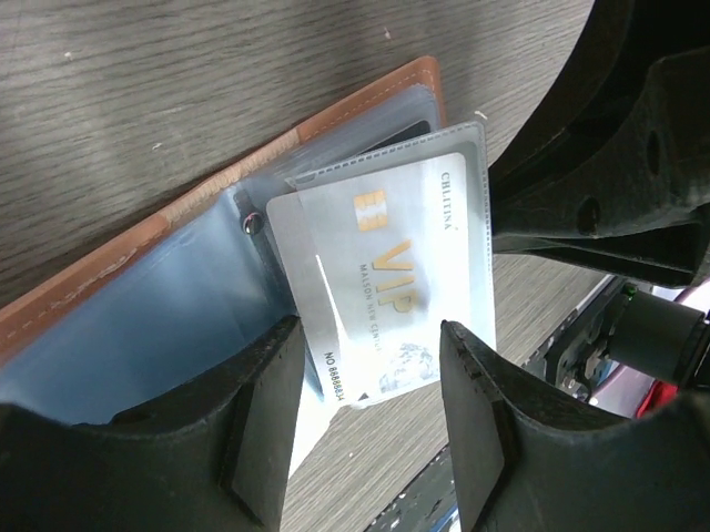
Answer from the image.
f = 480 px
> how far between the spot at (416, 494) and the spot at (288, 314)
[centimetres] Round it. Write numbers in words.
seventeen centimetres
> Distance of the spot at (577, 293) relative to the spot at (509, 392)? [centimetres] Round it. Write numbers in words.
twenty-eight centimetres
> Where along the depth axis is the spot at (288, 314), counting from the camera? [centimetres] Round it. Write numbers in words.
fifteen centimetres
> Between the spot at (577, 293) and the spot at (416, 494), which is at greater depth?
the spot at (577, 293)
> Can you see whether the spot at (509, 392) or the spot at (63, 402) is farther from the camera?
the spot at (63, 402)
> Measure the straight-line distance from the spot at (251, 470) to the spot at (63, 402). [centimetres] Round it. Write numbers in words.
five centimetres
